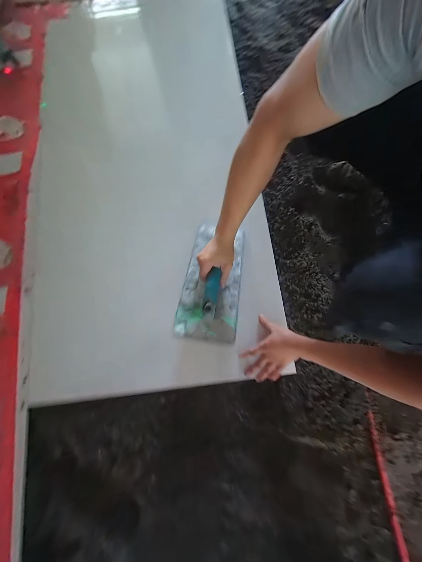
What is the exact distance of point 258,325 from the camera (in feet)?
1.734

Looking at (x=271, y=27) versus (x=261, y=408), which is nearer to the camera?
(x=261, y=408)

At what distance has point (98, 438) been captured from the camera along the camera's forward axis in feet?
1.670

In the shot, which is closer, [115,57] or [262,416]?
[262,416]

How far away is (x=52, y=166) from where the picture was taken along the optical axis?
723 mm

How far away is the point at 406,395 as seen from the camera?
0.297 m

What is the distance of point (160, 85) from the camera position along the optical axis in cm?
112.4

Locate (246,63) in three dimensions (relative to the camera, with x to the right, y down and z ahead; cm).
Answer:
(14.3, -84.2, 72.2)

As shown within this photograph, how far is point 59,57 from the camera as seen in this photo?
3.067 feet

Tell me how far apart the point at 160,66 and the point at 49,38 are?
50.3cm

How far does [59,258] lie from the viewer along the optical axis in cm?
68.3

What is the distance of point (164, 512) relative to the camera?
1.593 ft

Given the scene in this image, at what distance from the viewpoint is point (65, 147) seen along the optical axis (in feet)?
2.384

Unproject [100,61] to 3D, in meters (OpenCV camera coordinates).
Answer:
(-0.595, -1.192, 1.023)

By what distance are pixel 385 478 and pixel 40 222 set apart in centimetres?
130.2

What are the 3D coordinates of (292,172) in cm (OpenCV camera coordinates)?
(27.3, -35.9, 62.2)

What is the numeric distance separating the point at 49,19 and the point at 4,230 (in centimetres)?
102.2

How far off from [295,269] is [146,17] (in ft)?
4.613

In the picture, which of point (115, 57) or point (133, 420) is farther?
point (115, 57)

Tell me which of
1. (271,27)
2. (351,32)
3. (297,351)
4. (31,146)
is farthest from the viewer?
(271,27)

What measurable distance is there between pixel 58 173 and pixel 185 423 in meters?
0.984

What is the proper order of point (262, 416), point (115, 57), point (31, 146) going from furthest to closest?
1. point (115, 57)
2. point (31, 146)
3. point (262, 416)

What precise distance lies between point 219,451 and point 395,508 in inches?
19.82
